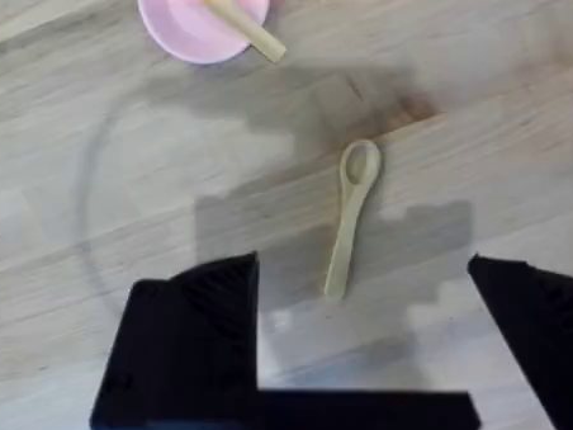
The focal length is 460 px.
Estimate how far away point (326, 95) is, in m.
0.297
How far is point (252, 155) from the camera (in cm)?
30.5
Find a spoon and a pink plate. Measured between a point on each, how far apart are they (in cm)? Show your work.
Spoon: pixel (359, 166), depth: about 30.1 cm
Pink plate: pixel (186, 31), depth: about 28.6 cm
Difference in the image plane: about 13.7 cm
Depth difference = 30.1 - 28.6 = 1.5 cm
Distance = sqrt(difference in the image plane^2 + depth difference^2) = sqrt(13.7^2 + 1.5^2) = 13.8 cm
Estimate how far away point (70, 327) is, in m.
0.330
